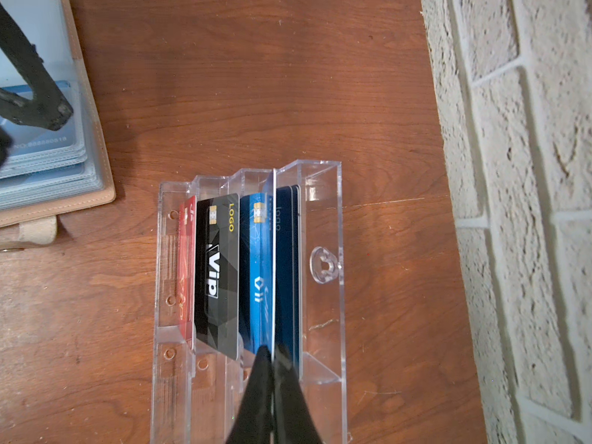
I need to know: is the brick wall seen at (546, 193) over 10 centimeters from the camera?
yes

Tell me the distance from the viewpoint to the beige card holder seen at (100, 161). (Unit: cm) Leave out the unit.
16.6

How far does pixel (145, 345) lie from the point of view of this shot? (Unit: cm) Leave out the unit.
17.9

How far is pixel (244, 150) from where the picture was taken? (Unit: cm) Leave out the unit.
21.1

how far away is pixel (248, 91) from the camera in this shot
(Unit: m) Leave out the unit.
0.215

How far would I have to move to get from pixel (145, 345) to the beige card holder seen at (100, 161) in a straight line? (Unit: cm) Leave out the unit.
13.0

